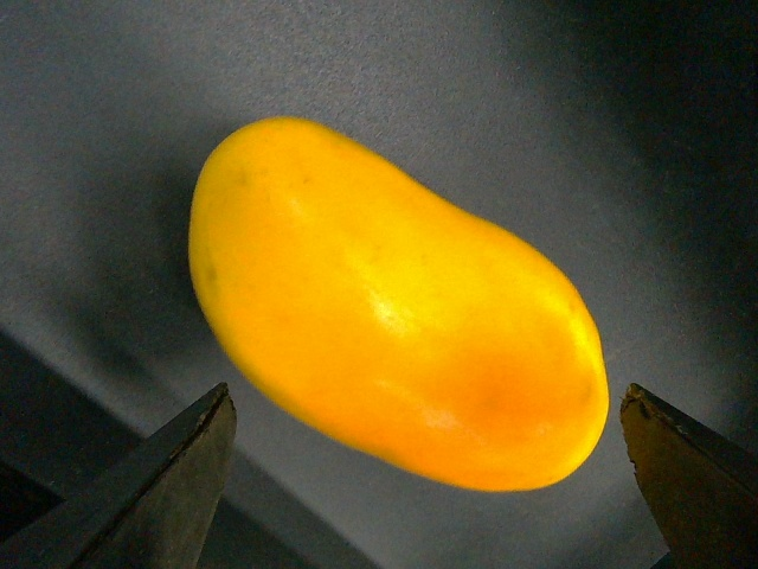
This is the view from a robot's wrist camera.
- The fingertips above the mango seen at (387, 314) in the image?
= no
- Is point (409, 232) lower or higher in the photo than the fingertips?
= higher
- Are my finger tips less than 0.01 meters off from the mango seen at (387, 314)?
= no
